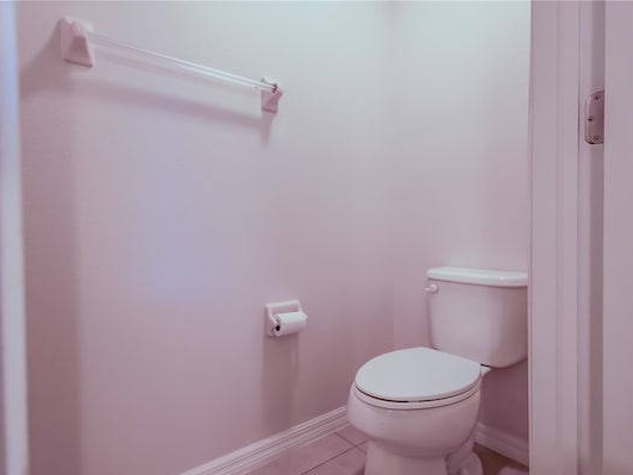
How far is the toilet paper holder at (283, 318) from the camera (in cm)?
130.9
